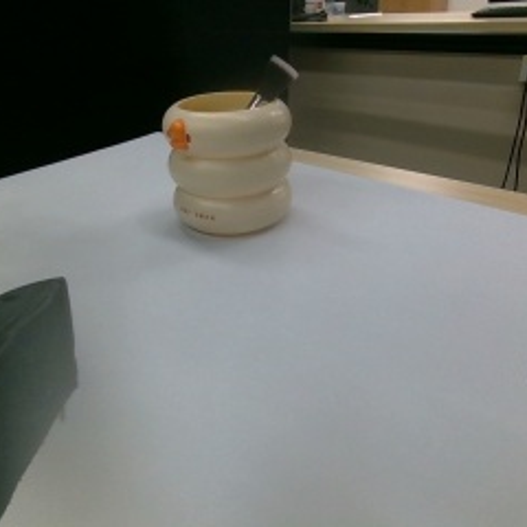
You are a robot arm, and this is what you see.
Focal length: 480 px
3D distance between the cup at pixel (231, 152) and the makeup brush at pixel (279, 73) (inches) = 2.9
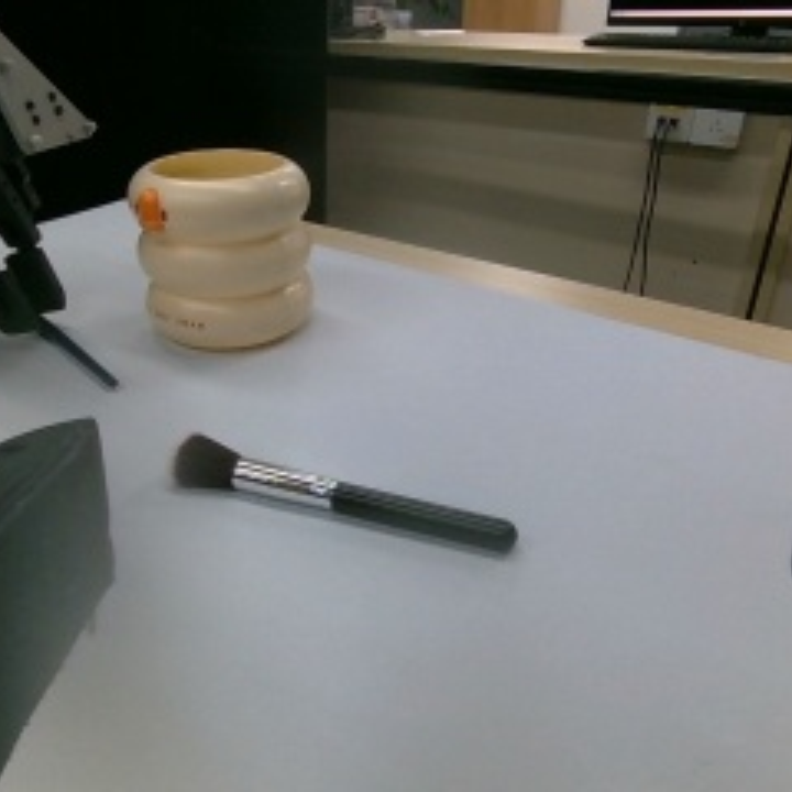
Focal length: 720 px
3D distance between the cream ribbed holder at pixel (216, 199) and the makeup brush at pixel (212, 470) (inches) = 5.9
